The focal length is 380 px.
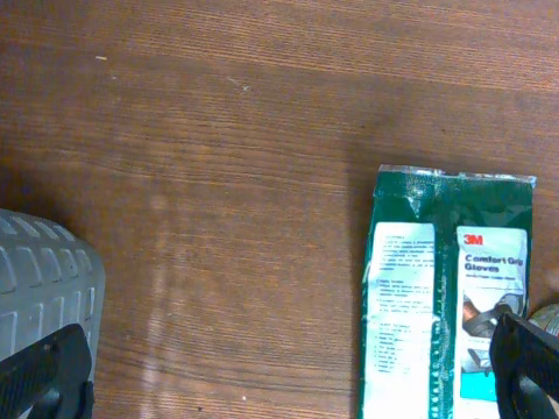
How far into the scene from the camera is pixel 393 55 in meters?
0.322

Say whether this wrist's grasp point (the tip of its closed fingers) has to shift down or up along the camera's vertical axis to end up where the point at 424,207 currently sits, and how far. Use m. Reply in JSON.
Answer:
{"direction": "up", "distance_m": 0.035}

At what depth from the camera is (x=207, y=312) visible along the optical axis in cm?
31.1

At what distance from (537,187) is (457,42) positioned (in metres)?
0.141

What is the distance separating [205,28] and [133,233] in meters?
0.186

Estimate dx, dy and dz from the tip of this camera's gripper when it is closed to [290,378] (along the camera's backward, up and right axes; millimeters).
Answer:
(-212, -104, 10)

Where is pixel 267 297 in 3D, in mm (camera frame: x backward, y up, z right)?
(-311, -72, -10)

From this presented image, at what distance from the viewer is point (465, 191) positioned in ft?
0.993

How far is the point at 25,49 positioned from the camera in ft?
1.075

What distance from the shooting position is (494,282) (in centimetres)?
29.4

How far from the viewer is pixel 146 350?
1.017 ft

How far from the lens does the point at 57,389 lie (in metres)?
0.082

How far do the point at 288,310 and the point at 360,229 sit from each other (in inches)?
3.50

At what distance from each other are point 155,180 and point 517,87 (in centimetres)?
31.7

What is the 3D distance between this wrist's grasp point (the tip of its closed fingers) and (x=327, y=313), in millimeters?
224

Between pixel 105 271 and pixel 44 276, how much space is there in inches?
4.53

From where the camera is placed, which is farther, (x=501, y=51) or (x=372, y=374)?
(x=501, y=51)

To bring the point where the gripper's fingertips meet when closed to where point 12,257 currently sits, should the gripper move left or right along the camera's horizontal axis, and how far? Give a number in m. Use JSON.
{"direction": "left", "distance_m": 0.128}

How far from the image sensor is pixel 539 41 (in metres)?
0.321

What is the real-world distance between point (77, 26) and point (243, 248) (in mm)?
243

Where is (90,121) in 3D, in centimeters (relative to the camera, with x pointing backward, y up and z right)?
(-32.3, 7.5, -16.2)

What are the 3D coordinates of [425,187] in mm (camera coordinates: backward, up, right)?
(-300, 17, 116)

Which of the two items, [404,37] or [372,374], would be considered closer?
[372,374]

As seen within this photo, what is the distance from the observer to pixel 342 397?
30.5 centimetres
